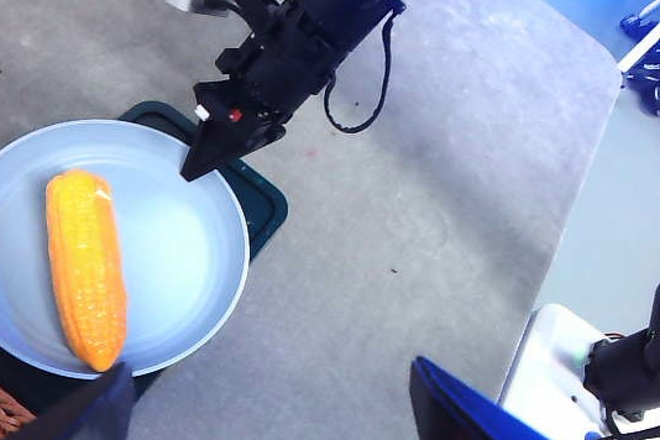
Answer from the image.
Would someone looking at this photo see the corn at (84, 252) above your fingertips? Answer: Yes.
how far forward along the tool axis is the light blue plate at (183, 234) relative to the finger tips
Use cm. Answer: 32.0 cm.
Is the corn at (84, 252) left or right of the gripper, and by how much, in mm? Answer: Left by 131 mm.
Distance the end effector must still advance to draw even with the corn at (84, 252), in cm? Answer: 25.4 cm.
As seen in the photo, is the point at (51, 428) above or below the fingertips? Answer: Below.
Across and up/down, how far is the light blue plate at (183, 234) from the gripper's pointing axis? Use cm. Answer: Left by 7.4 cm and down by 8.3 cm.
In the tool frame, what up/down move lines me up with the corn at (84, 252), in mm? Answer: Down by 72 mm.
